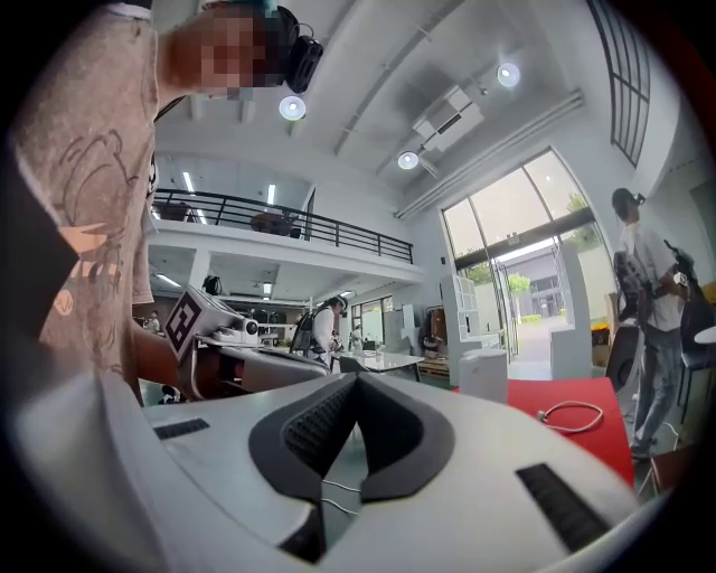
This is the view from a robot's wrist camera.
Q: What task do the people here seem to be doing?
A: Using or testing hand-held grippers
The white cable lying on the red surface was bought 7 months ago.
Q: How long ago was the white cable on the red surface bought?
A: The white cable was bought 7 months ago.
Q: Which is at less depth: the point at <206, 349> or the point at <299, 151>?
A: the point at <206, 349>
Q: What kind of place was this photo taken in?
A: A large indoor workspace with a balcony
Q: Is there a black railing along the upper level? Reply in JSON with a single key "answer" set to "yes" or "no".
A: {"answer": "yes"}
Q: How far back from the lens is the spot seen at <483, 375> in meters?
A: ~0.33m
